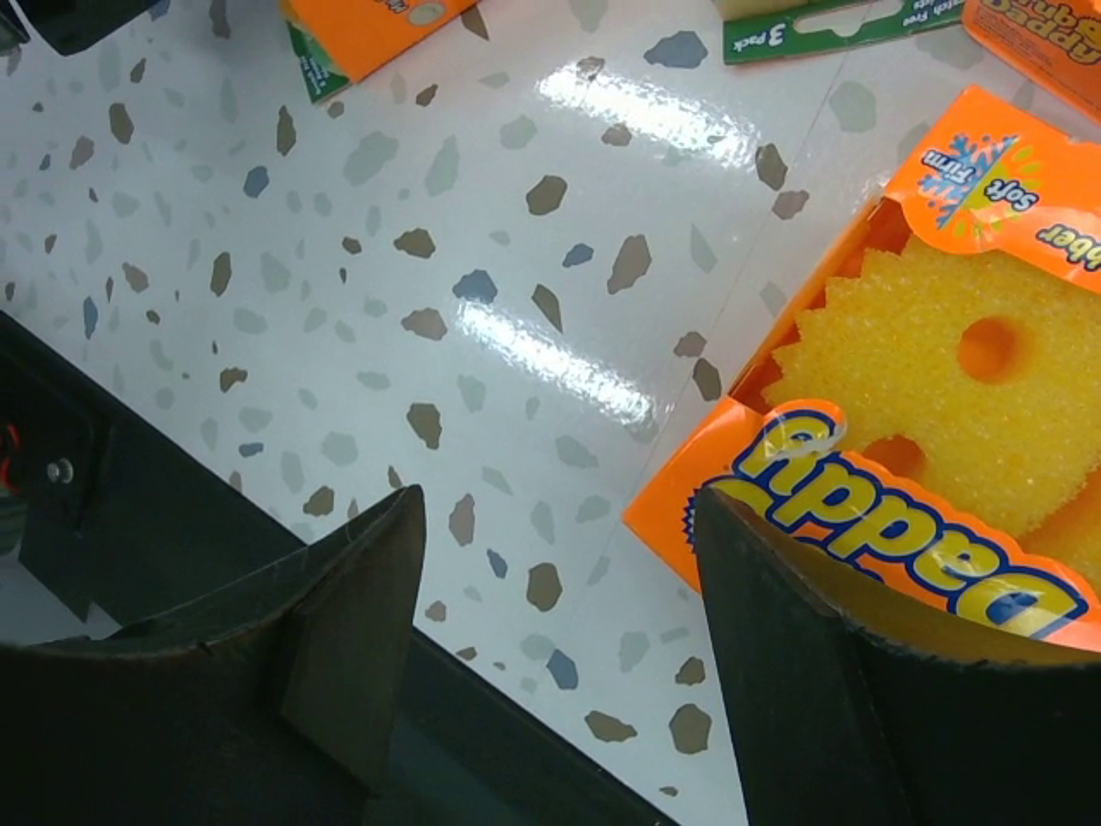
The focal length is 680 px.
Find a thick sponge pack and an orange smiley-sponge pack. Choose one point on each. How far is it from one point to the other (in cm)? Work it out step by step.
Thick sponge pack: pixel (957, 360), depth ≈ 15.3 cm
Orange smiley-sponge pack: pixel (907, 425), depth ≈ 15.8 cm
Gap across the image ≈ 1.7 cm
Depth gap = 15.8 - 15.3 = 0.5 cm
Distance = √(gap across the image² + depth gap²) = √(1.7² + 0.5²) = 1.8 cm
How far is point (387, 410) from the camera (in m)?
0.271
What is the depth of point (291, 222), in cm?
28.2
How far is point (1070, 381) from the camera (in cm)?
14.4
